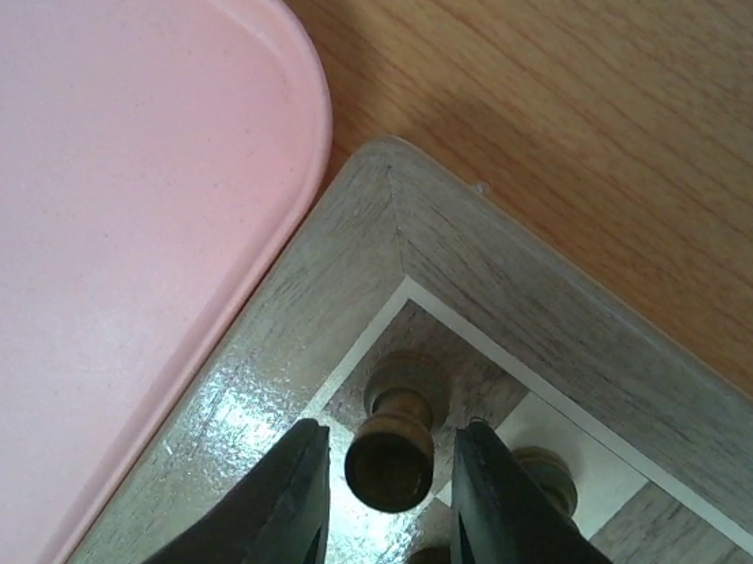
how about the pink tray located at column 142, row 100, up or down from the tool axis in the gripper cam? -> up
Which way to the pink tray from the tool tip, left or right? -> left
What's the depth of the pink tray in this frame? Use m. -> 0.128 m
